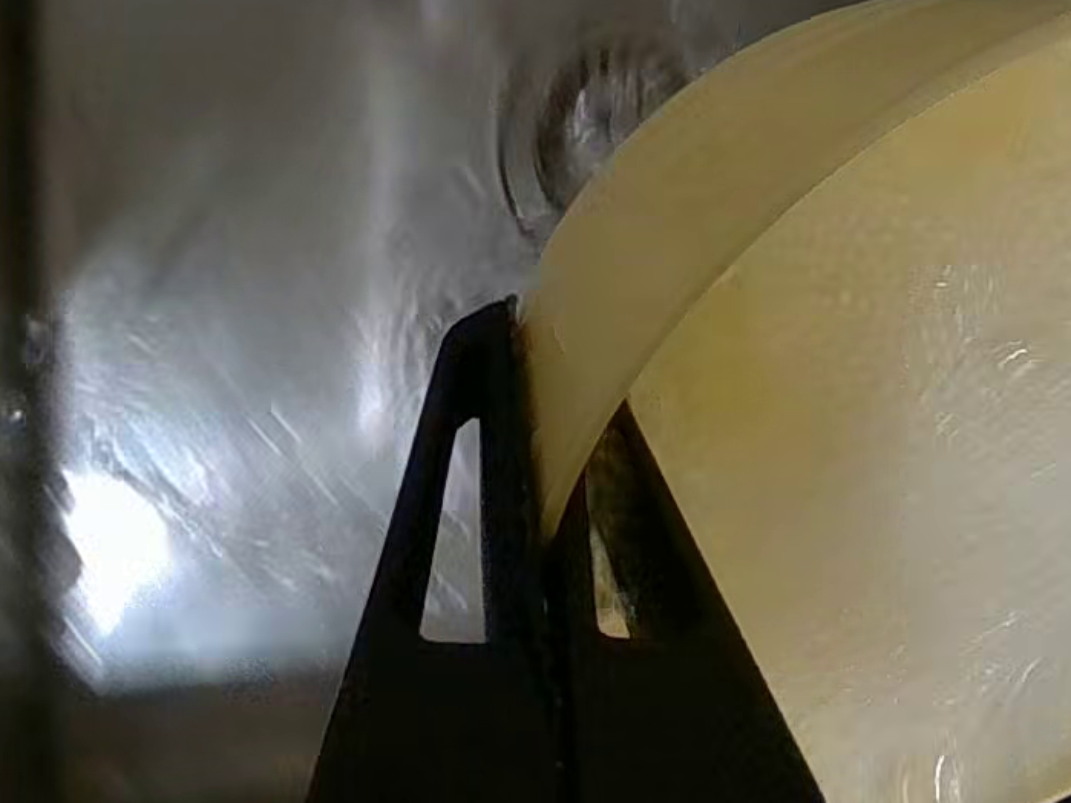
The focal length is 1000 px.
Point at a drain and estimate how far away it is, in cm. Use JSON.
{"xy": [584, 94], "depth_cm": 41.0}
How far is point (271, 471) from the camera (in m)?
0.41
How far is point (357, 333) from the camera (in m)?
0.41
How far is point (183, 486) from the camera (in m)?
0.40
